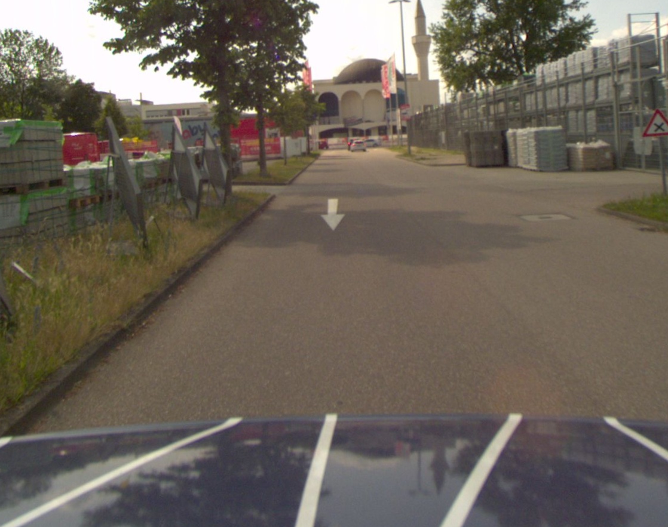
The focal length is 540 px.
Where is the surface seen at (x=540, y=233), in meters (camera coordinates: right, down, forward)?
(3.33, -0.51, 8.96)

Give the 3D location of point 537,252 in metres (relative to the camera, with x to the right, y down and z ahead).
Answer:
(2.81, -0.18, 7.70)

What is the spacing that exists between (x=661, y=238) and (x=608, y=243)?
83 centimetres

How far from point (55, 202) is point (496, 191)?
37.7 ft

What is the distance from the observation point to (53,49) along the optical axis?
6986cm

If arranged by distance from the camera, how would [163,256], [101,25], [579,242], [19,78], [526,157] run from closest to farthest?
[163,256] → [579,242] → [101,25] → [526,157] → [19,78]

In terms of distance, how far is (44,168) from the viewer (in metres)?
7.24

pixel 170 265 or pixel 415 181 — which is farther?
pixel 415 181

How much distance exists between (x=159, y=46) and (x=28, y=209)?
19.1ft

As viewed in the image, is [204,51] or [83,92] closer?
[204,51]

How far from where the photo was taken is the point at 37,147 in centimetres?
704

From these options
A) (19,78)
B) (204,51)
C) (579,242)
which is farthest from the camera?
(19,78)

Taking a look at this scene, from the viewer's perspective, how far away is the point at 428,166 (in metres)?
27.8

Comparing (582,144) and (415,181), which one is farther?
(582,144)

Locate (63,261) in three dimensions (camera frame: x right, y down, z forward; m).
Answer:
(-2.97, -0.05, 6.05)

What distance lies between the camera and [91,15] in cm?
1092

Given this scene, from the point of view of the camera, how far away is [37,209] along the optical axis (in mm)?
7087

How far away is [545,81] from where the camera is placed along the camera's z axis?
24526 mm

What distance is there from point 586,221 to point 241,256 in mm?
6189

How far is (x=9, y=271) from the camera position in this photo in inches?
211

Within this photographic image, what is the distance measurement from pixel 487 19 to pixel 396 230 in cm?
5743

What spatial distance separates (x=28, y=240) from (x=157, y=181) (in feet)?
16.8

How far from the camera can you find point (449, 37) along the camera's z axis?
55.1 metres
